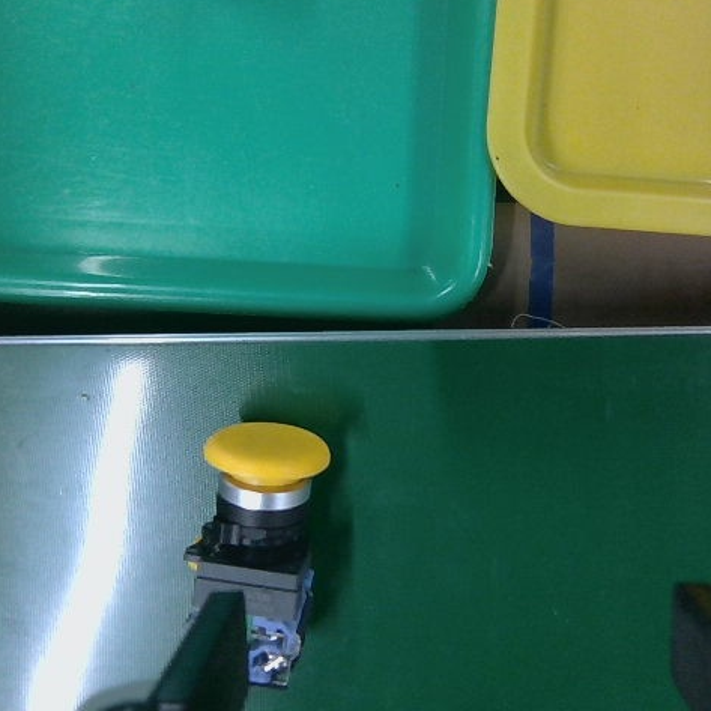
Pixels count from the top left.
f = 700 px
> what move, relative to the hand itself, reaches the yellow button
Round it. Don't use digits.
two inches left, one inch up, two inches forward
